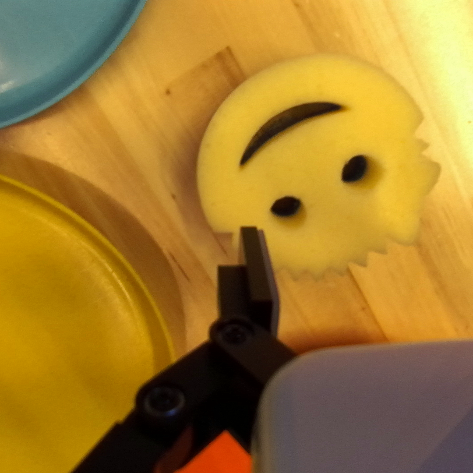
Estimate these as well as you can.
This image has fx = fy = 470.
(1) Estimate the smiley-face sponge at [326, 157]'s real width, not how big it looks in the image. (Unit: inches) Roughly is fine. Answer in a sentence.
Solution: In reality, the smiley-face sponge at [326, 157] is 4 inches wide.
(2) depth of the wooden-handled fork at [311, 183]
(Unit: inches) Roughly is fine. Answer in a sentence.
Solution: I don't see any wooden-handled fork in this image.
